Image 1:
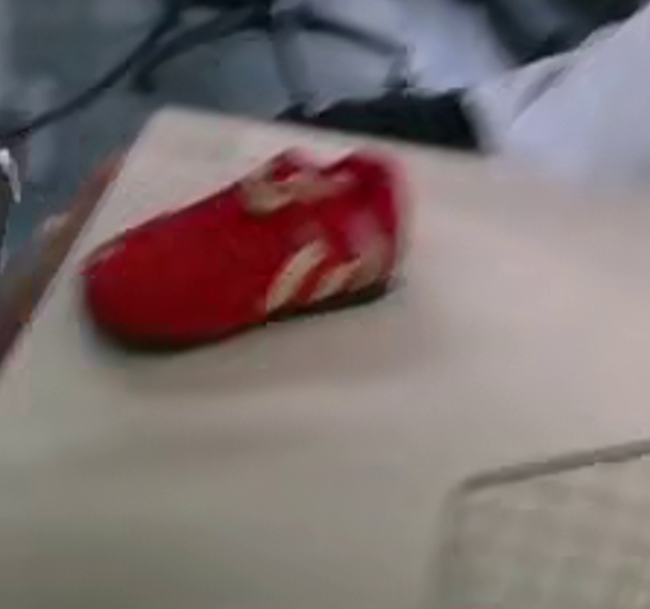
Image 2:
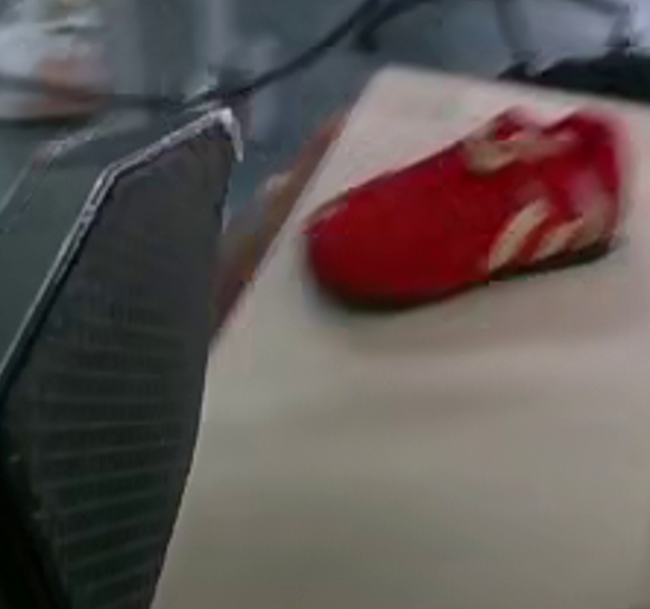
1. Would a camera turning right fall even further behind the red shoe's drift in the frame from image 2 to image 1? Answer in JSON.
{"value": "yes"}
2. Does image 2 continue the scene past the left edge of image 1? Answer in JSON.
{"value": "yes"}
